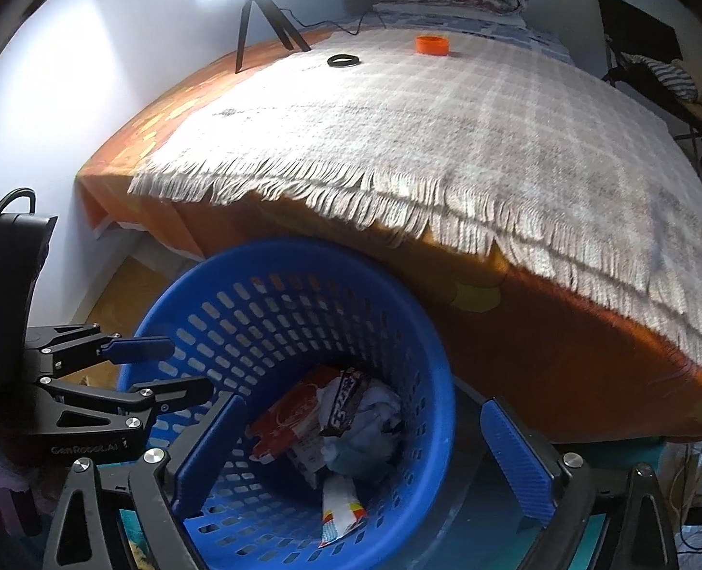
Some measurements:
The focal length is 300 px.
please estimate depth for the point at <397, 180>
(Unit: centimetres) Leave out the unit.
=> 15.9
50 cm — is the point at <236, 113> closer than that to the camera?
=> yes
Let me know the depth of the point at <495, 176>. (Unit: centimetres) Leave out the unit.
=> 15.3
